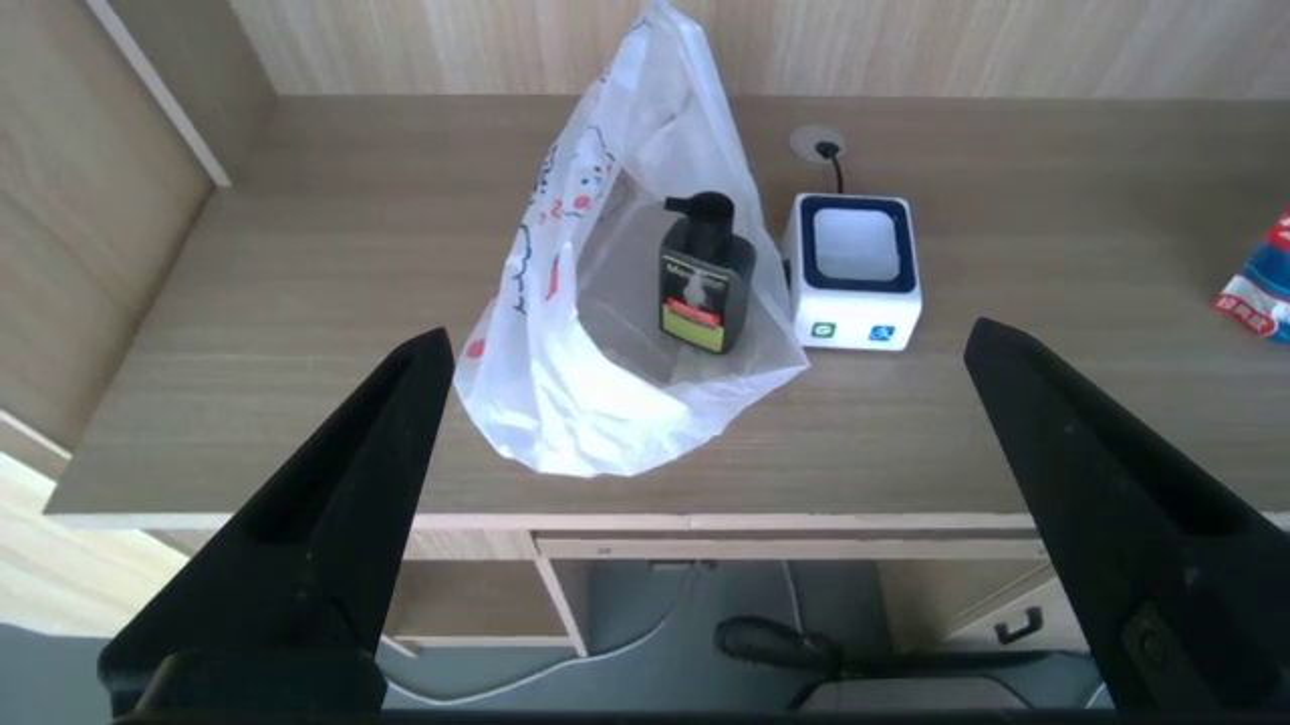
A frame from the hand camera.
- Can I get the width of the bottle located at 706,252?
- 2.6 inches.
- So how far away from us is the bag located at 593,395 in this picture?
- 15.8 inches.
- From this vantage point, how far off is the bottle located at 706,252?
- 17.8 inches.
